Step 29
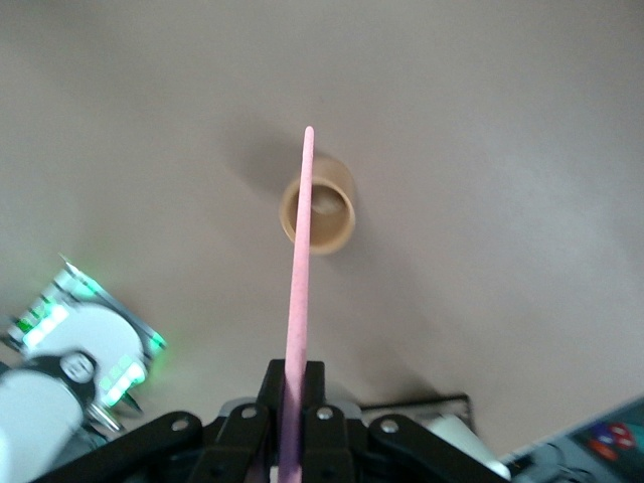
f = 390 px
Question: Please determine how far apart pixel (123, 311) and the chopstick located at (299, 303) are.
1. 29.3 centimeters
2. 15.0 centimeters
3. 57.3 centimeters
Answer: 3

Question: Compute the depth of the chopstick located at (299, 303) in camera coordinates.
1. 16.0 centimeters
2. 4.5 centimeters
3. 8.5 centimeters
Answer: 1

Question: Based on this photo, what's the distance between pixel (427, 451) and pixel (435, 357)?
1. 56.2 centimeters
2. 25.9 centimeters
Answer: 1

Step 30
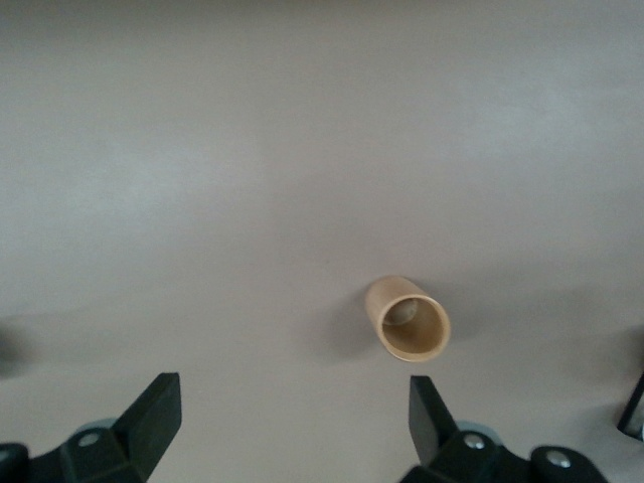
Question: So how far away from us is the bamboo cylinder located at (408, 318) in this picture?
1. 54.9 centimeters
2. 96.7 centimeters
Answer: 1

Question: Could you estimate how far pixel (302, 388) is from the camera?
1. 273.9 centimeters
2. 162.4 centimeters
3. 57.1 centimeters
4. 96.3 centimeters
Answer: 3

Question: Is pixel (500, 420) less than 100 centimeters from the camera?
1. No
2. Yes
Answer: 2

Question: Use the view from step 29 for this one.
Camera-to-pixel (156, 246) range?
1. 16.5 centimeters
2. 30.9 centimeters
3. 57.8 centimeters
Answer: 3

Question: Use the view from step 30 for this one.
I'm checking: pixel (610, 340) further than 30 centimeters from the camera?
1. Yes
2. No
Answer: 1

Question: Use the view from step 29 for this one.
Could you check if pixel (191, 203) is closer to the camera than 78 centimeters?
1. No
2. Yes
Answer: 2

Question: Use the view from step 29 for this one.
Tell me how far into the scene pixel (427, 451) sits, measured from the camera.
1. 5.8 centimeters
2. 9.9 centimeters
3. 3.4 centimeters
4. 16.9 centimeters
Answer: 2

